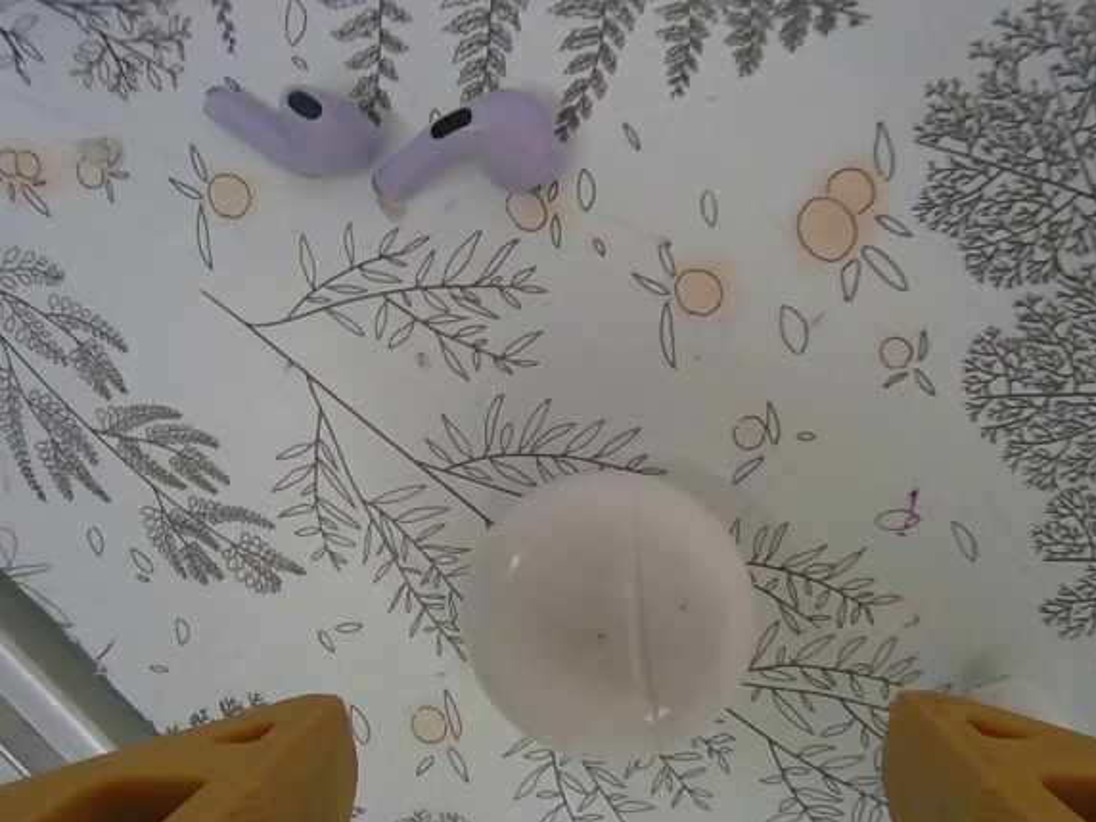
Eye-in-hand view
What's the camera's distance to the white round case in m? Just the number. 0.140
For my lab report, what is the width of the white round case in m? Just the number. 0.054
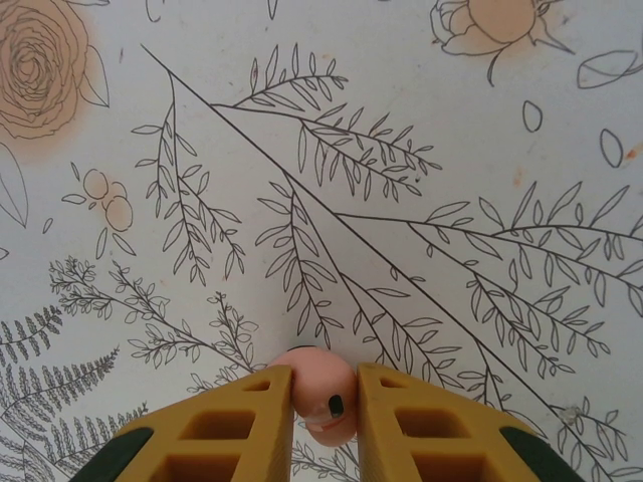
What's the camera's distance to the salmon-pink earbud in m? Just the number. 0.084
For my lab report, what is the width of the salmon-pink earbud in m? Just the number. 0.015
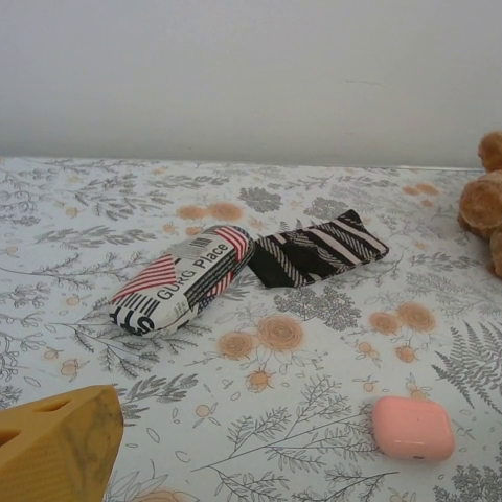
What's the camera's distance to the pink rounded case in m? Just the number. 0.295
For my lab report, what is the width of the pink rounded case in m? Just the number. 0.060
